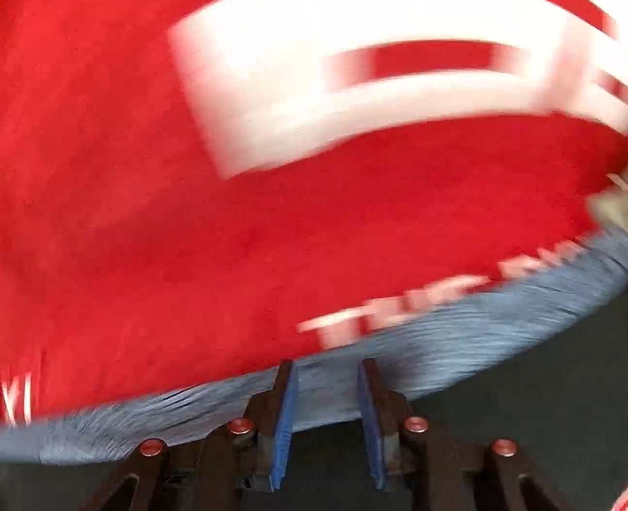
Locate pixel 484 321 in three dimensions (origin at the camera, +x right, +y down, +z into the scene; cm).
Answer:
(7.3, 2.6, 11.0)

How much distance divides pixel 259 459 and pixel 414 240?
101 millimetres

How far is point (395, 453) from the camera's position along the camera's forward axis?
6.0 centimetres

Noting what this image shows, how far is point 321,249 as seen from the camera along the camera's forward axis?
0.410 ft

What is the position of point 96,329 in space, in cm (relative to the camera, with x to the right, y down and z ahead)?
(-11.3, 3.4, 12.1)

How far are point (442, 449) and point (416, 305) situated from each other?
65 mm

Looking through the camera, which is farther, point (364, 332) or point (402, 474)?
point (364, 332)

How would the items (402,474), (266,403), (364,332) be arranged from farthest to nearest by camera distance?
(364,332) > (266,403) > (402,474)

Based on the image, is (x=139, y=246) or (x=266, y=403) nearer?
(x=266, y=403)

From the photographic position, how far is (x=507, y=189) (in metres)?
0.12

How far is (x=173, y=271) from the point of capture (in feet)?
0.40

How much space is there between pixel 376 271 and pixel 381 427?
6.6cm

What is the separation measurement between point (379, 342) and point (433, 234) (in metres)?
0.05

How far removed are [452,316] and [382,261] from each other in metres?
0.04

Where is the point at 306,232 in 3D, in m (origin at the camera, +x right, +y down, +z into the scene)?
(-0.003, -0.010, 0.126)

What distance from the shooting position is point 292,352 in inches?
4.54

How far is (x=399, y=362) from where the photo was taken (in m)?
0.11

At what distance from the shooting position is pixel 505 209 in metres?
0.12

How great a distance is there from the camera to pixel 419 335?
0.11 meters

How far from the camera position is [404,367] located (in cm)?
11.1

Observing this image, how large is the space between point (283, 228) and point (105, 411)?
137mm

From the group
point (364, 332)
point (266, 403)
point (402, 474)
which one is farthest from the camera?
point (364, 332)
